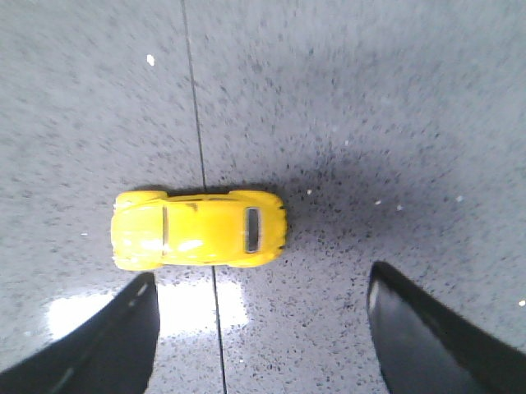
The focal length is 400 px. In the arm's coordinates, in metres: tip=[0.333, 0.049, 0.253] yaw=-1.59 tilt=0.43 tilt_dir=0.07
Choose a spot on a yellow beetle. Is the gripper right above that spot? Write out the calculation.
Yellow beetle: pixel (236, 229)
Where the gripper would land: (277, 255)
Gap right in the picture ≈ -0.023 m
Gap up in the picture ≈ 0.016 m
Picture right, in the arm's axes = (cos(yaw), sin(yaw)) = (cos(-1.59), sin(-1.59)) = (-0.019, -1.000)
Picture up, in the arm's axes = (-sin(yaw), cos(yaw)) = (1.000, -0.019)
Move = gap right · picture right + gap up · picture up = -0.023 · (-0.019, -1.000) + 0.016 · (1.000, -0.019) = (0.016, 0.023) m
Goal = tip + move = (0.333, 0.049) + (0.016, 0.023) = (0.349, 0.072) m
Length of the move = √(0.016² + 0.023²) = 0.028 m
Lined up (within 0.02 m)? 0.028 ≥ 0.02, so no
